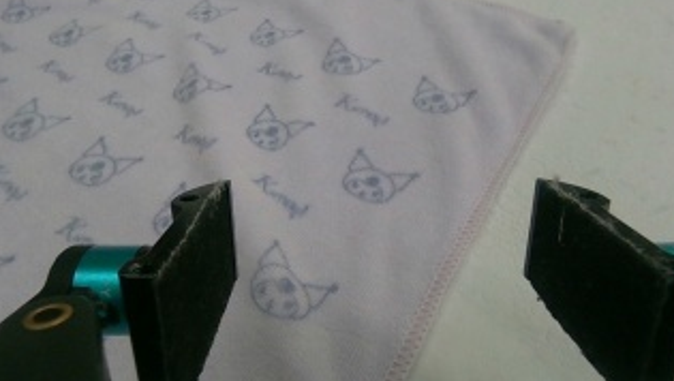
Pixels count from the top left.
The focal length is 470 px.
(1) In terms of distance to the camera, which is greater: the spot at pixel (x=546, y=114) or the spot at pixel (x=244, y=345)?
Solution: The spot at pixel (x=546, y=114), I'd say.
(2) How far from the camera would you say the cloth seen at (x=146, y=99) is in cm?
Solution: About 22.9 centimeters.
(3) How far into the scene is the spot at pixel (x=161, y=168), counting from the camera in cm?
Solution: Around 19.6 centimeters.
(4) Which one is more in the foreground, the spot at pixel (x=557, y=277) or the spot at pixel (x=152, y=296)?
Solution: The spot at pixel (x=152, y=296).
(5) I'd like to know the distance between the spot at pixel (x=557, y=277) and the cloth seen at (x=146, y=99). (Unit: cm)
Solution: Estimated: 20.5 centimeters.
